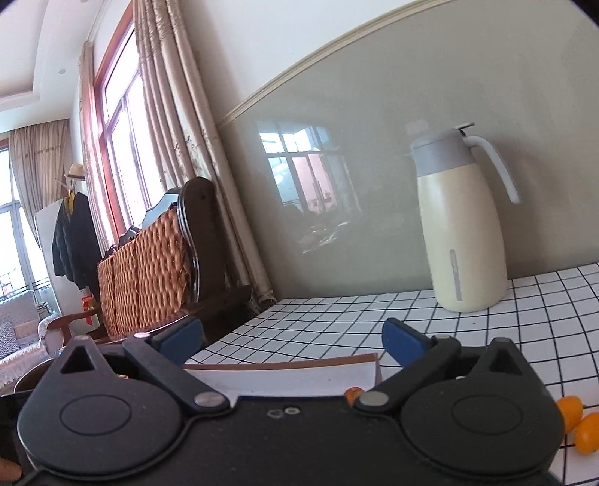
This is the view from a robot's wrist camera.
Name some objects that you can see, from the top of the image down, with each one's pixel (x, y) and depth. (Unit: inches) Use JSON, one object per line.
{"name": "beige curtain", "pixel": [187, 143], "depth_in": 31.1}
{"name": "beige hat", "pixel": [76, 171], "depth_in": 70.3}
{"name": "beige curtain", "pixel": [105, 226], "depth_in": 66.1}
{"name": "cream thermos jug", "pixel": [464, 241], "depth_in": 13.3}
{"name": "dark jacket", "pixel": [76, 255], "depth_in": 69.4}
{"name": "brown tufted leather sofa", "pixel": [175, 267], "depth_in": 29.2}

